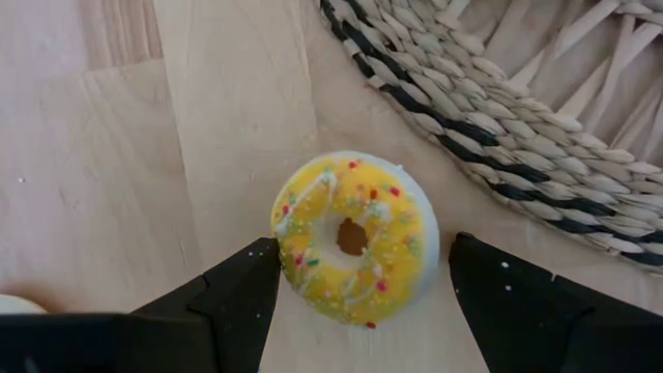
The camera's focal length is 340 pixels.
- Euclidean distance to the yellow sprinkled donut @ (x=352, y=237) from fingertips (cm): 1.6
